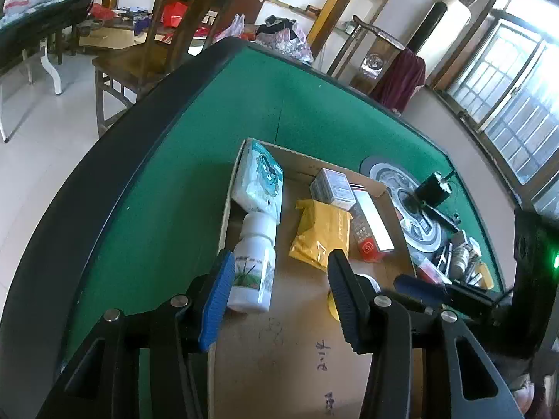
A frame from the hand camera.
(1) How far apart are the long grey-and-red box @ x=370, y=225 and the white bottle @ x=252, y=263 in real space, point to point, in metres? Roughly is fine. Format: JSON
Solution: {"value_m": 0.14}
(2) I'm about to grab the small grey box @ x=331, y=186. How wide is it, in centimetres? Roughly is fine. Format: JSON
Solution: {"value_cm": 5}
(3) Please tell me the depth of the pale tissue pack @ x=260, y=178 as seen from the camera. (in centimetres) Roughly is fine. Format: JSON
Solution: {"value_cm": 21}
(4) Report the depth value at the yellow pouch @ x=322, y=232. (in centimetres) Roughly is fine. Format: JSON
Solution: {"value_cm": 21}
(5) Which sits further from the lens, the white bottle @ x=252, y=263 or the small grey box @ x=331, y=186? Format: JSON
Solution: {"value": "small grey box"}
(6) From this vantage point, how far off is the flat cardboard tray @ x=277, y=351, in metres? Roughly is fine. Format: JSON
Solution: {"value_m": 0.15}
